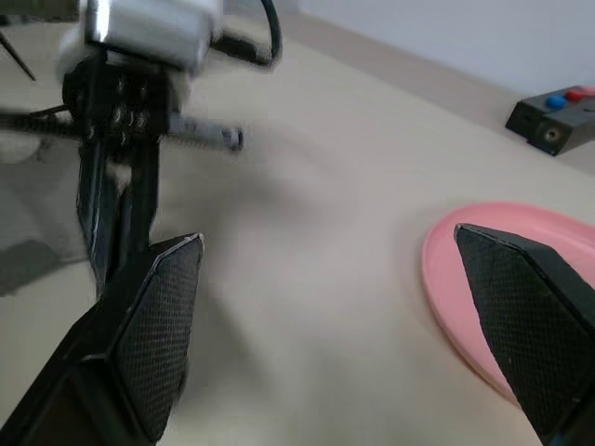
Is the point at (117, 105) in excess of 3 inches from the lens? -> Yes
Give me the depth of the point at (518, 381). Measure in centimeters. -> 7.4
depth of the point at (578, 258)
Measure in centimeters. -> 28.3
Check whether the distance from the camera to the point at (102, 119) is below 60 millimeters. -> No
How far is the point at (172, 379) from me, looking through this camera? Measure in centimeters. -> 7.6
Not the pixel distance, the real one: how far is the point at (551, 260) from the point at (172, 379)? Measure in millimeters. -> 79
